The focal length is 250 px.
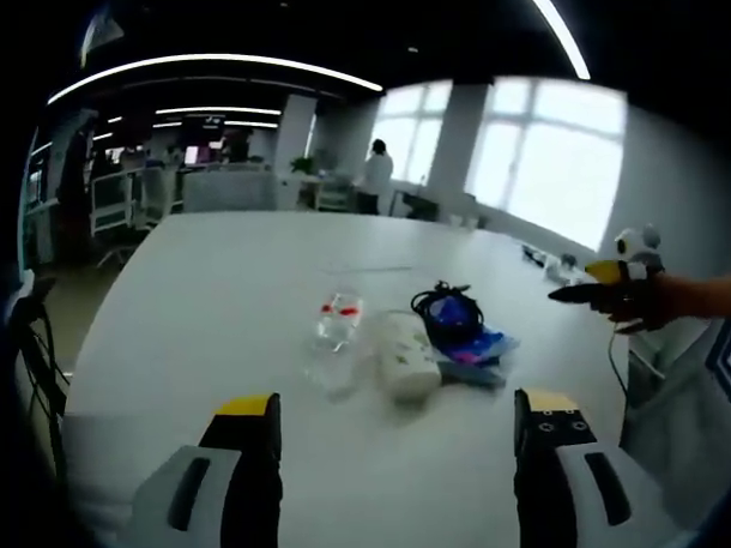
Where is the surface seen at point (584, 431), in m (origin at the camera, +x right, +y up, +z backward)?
(0.078, -0.056, -0.052)

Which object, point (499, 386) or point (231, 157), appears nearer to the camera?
point (499, 386)

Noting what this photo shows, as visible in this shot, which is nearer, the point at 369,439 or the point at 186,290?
the point at 369,439

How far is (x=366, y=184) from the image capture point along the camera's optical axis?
321.1 centimetres

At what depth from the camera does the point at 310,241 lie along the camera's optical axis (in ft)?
2.23

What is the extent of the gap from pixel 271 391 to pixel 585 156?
112.12 inches

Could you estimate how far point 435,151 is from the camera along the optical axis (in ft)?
9.92

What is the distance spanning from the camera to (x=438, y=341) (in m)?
0.33

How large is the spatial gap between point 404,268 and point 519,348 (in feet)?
1.09

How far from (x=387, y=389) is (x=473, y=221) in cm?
151.7

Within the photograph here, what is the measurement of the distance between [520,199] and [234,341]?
2773 millimetres

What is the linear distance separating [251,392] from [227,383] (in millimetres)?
30

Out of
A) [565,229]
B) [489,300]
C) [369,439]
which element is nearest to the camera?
[369,439]

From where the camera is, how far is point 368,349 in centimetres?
31.3

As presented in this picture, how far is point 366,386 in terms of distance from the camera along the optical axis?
0.25 m

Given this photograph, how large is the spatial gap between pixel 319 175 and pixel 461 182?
1928 mm

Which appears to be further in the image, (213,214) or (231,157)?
(231,157)

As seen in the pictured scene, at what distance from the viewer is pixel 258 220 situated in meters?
0.81

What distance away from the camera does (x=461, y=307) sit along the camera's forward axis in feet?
1.20

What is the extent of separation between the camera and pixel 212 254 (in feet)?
1.60

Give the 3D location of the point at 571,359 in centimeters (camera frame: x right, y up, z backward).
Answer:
(38.2, -15.7, -34.0)

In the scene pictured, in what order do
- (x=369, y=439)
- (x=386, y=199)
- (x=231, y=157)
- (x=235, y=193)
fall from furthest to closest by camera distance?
1. (x=231, y=157)
2. (x=386, y=199)
3. (x=235, y=193)
4. (x=369, y=439)

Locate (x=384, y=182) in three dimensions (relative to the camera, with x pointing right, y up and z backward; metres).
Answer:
(0.230, 1.213, -3.225)
